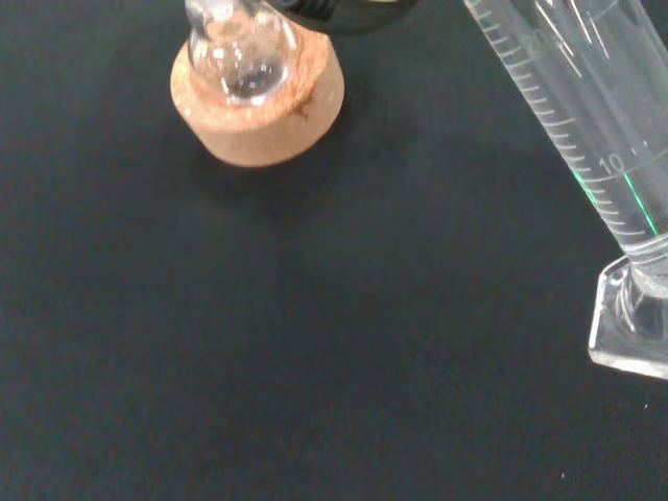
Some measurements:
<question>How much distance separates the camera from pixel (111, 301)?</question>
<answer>29.2 centimeters.</answer>
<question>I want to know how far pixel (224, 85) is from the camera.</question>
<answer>28.7 centimeters.</answer>
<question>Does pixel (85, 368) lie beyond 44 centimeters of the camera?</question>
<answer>Nope.</answer>
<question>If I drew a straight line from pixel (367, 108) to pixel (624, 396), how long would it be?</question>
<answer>16.7 centimeters.</answer>
